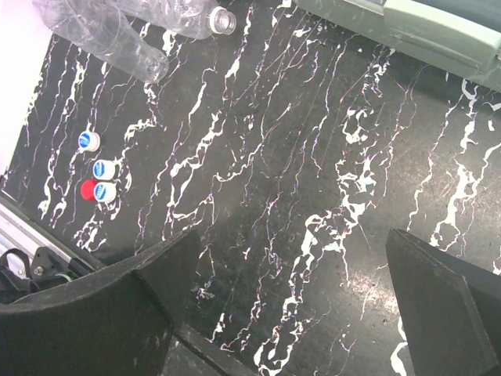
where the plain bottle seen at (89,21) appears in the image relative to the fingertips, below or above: above
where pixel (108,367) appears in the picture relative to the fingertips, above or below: below
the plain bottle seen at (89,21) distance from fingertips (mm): 377
